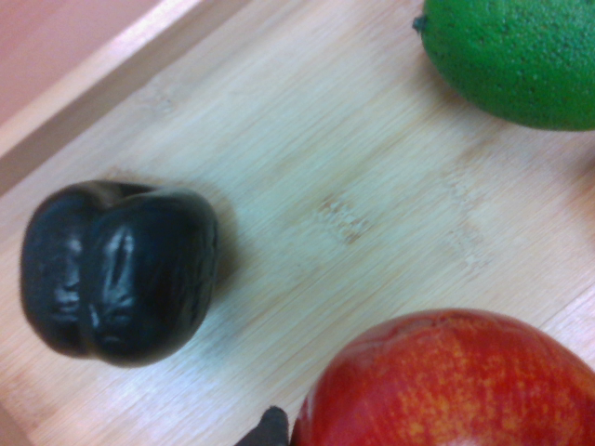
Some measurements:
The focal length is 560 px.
**Let me check the distance from the surface at column 439, row 153 to the surface at column 191, row 157.**
0.098 m

**How far back from the lens is the surface at column 284, row 290?**
0.223 m

**Say the depth of the surface at column 449, row 135.**
0.225 m

**Who's farther from the camera here, the surface at column 520, row 65 or the surface at column 210, row 150?**
the surface at column 210, row 150

**The surface at column 352, row 66 to the surface at column 520, row 65, how far?**
0.074 m

**Give the depth of the surface at column 439, row 153 relative to the camera.**
0.224 m

